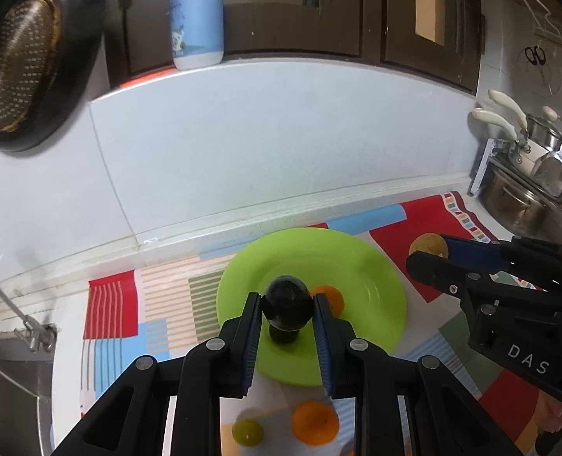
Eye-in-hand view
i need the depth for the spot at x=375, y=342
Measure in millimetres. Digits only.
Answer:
209
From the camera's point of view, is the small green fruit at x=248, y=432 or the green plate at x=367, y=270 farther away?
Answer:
green plate
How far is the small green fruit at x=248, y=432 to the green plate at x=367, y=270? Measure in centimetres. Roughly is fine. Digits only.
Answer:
23
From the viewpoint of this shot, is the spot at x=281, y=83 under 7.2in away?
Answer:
no
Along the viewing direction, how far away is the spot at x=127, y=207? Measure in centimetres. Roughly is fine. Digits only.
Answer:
25
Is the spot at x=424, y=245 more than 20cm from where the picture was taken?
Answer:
no
